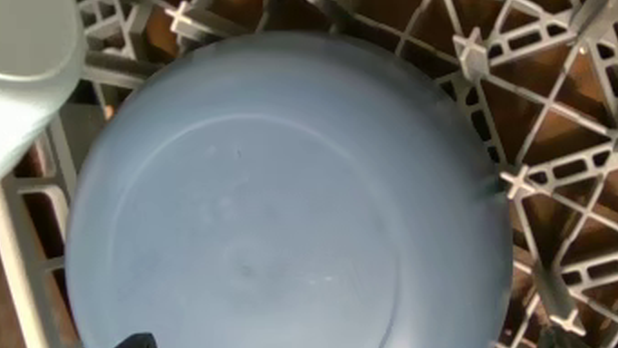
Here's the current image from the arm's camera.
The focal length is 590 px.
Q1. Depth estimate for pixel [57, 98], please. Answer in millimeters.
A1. 201 mm

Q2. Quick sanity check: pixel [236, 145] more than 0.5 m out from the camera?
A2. No

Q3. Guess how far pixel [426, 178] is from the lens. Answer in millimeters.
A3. 214 mm

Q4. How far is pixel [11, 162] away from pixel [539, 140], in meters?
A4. 0.228 m

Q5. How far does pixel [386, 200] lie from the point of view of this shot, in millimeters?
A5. 212 mm

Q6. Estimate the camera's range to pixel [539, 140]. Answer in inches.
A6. 11.1 in

